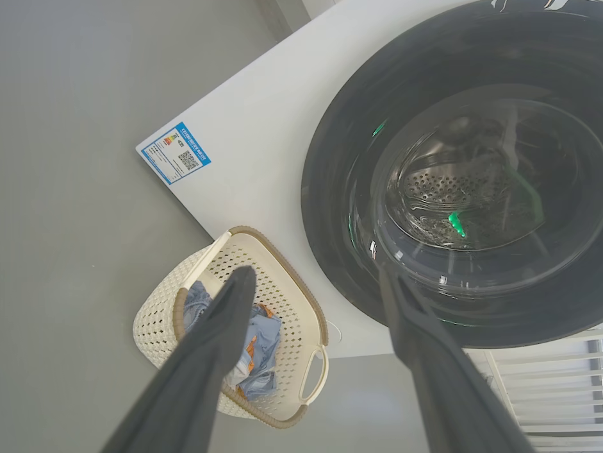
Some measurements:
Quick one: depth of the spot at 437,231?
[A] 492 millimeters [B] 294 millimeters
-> [A]
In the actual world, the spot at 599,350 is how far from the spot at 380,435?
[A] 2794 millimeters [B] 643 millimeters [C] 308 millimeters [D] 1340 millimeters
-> [D]
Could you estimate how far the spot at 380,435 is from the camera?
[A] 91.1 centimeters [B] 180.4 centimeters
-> [A]
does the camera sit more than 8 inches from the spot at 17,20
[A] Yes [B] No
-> [A]
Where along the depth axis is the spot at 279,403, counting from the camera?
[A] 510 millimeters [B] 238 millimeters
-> [A]
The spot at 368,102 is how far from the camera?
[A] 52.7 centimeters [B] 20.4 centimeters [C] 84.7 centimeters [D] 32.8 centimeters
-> [D]
